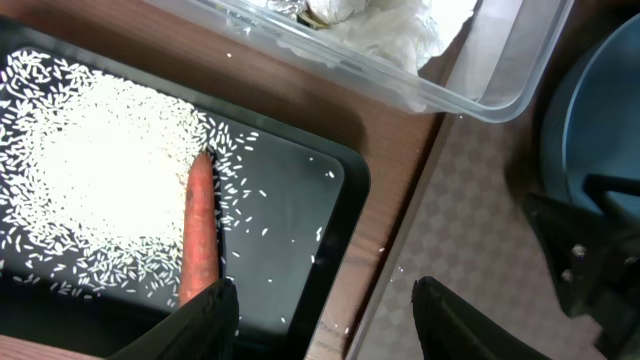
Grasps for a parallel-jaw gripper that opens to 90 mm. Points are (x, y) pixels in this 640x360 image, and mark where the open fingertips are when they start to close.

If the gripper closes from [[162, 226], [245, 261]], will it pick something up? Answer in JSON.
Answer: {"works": true}

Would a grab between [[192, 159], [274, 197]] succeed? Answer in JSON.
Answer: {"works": false, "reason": "slips"}

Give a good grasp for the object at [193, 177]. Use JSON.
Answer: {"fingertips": [[172, 222], [233, 223]]}

